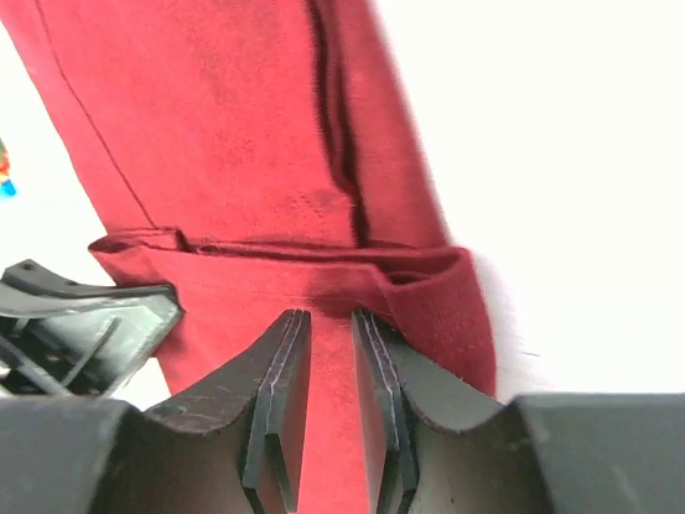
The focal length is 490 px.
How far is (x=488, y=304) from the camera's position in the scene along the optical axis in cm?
11.6

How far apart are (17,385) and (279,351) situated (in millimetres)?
235

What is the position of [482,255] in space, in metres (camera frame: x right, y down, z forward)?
(0.032, 0.000, 0.111)

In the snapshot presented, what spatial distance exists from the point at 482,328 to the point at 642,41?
2.62 inches

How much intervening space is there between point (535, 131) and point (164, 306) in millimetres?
216

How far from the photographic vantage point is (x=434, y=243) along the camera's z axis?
4.60 inches

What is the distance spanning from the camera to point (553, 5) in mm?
77

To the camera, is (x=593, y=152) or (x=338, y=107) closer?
(x=593, y=152)

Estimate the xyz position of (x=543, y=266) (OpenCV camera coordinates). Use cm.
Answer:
(4.1, 0.2, 10.1)

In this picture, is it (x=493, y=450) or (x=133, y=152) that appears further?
(x=133, y=152)

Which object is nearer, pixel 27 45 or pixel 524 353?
pixel 524 353

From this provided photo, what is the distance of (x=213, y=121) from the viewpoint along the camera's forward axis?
0.514 feet

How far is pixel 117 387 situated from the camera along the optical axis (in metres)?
0.270

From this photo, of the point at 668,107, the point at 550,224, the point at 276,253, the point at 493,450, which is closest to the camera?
the point at 493,450

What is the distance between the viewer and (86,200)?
1.023 ft

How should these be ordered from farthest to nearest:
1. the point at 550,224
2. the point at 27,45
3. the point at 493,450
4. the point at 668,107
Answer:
the point at 27,45, the point at 550,224, the point at 668,107, the point at 493,450

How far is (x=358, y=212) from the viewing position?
5.05 inches

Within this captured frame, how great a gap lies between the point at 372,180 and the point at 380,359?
0.145ft

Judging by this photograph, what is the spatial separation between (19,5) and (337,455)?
0.259m

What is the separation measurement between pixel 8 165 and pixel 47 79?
276 mm

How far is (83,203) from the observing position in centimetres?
32.1

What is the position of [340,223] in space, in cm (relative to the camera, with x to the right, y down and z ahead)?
(-0.1, -0.9, 13.2)

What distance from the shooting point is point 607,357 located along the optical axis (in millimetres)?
100
